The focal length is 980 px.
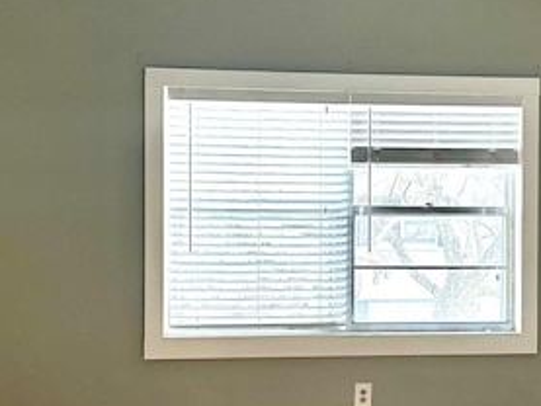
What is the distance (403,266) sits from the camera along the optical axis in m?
4.65

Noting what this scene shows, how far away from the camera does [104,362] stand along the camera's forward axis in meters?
4.46

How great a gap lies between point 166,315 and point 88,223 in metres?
0.54

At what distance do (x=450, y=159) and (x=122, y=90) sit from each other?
5.11 feet

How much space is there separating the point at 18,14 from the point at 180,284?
1.40 metres

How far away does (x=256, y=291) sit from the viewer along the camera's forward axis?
14.9 feet

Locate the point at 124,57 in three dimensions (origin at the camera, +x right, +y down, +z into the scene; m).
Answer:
(-0.66, -0.66, 4.50)

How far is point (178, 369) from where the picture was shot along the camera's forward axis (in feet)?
14.7

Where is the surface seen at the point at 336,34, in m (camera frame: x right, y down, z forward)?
(0.31, -0.79, 4.60)

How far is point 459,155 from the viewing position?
4.64 m

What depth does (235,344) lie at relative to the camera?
14.7 ft

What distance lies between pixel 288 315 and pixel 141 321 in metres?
0.67

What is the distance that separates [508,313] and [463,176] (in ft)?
2.30

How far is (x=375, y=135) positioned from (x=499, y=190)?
2.19ft

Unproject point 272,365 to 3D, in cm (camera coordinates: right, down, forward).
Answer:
(1, 76, 454)

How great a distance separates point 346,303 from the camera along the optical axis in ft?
15.1

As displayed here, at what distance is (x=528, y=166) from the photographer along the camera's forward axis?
15.2ft

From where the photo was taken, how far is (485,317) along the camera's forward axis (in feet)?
15.4
